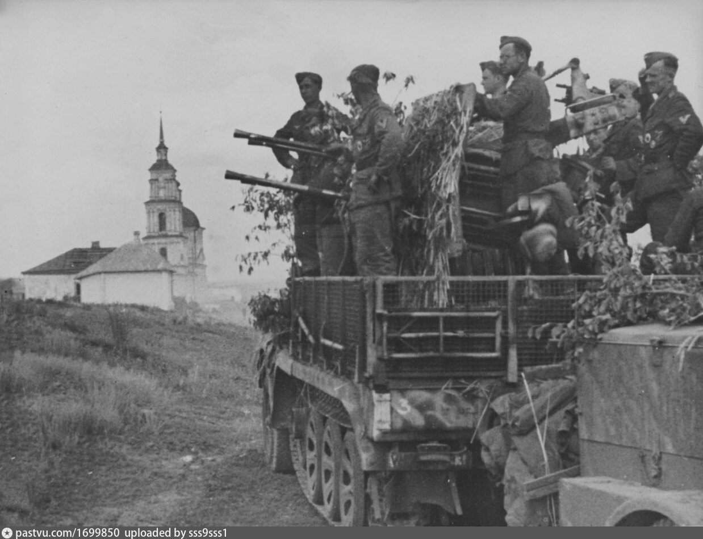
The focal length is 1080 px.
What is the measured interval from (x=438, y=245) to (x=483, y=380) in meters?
1.57

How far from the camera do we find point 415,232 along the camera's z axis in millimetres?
7527

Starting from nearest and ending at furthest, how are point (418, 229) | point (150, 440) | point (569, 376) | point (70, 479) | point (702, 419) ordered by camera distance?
1. point (702, 419)
2. point (569, 376)
3. point (418, 229)
4. point (70, 479)
5. point (150, 440)

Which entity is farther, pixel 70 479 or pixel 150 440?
pixel 150 440

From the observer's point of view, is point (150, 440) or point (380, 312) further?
point (150, 440)

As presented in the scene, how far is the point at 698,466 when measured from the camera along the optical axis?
3990 millimetres

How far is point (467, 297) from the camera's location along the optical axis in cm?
587

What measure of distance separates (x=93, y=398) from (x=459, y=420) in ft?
23.2

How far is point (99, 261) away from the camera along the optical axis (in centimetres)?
4503

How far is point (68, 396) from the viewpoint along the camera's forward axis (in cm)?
1241

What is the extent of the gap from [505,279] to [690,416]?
5.92 ft

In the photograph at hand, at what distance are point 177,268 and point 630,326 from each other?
3426 centimetres

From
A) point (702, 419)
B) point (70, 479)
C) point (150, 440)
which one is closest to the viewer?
point (702, 419)

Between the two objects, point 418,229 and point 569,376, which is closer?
point 569,376

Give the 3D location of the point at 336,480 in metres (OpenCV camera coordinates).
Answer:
(-0.10, 1.40, 7.14)

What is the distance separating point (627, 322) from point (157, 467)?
596 cm

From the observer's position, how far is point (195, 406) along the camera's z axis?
43.6 ft

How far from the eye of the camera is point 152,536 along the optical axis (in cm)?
560

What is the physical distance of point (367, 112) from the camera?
25.4 ft

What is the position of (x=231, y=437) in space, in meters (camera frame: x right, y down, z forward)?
(-1.26, 1.77, 11.37)

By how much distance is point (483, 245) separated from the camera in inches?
302

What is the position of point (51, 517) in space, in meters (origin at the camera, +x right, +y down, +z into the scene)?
(-2.19, 1.80, 7.84)

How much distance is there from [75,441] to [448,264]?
15.2ft
